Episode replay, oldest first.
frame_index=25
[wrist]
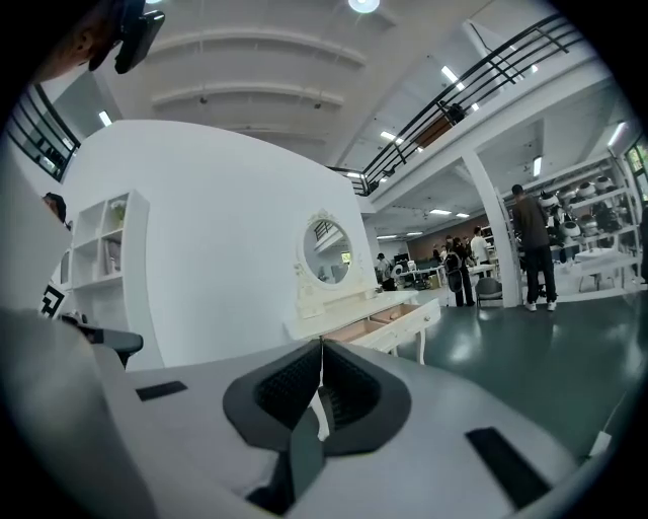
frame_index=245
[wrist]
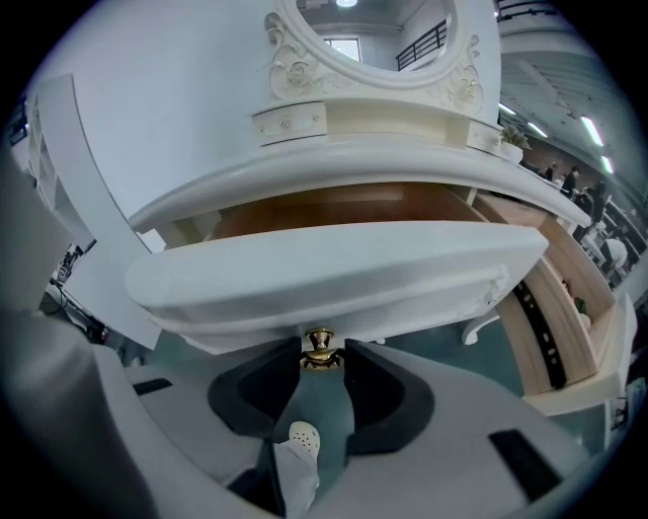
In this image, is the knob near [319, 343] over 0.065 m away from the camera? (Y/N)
Y
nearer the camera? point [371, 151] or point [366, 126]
point [371, 151]
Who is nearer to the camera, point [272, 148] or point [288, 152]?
point [288, 152]
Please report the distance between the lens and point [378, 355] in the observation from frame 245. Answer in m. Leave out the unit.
0.08
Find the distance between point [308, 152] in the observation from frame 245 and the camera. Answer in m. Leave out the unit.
0.10
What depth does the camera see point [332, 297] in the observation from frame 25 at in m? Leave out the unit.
1.21
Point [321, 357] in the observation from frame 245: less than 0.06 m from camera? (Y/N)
N
